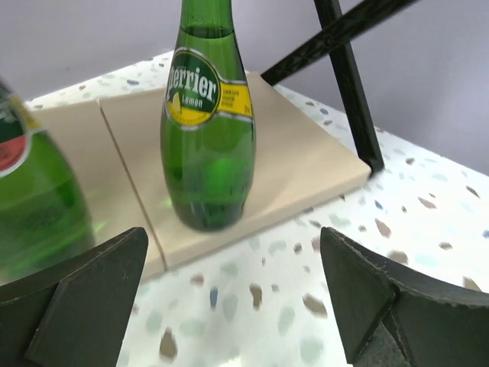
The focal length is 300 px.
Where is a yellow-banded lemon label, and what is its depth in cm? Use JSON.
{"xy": [199, 95], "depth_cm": 16.5}
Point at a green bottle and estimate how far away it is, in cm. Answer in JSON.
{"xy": [208, 121], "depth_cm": 17.2}
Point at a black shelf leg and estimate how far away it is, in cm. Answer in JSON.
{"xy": [348, 80], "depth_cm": 33.9}
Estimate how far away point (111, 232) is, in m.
0.236
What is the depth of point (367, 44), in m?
0.438
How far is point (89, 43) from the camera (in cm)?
46.2
